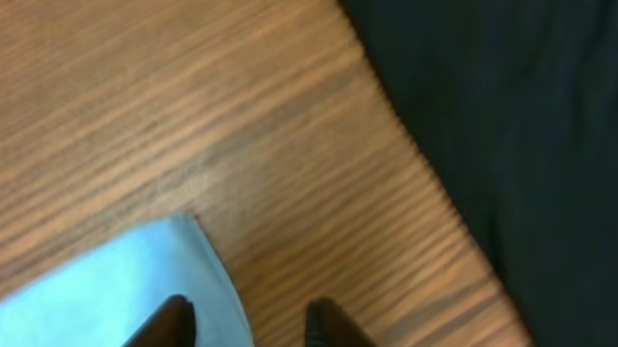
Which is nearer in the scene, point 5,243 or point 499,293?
point 5,243

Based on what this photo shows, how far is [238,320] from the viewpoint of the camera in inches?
6.38

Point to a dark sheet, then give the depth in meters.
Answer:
(522,56), 0.187 meters

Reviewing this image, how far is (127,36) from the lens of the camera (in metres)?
0.170

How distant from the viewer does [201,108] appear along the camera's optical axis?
0.170 m

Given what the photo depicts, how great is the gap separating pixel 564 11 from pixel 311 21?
3.77 inches

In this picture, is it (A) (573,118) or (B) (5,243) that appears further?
(A) (573,118)

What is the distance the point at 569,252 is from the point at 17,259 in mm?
190

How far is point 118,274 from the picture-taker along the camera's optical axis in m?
0.158

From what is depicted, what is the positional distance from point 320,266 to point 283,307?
0.060 feet

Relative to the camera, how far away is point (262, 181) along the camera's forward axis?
17.0 centimetres

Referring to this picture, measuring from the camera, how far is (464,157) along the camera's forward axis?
18.0 cm

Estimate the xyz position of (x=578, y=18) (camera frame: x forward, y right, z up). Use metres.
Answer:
(0.192, 0.101, 0.059)

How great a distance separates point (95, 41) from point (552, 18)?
0.171 metres

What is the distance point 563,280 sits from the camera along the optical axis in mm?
179

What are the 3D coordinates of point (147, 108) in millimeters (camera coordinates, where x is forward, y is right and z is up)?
(167, -58, 23)

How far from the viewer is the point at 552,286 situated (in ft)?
0.585
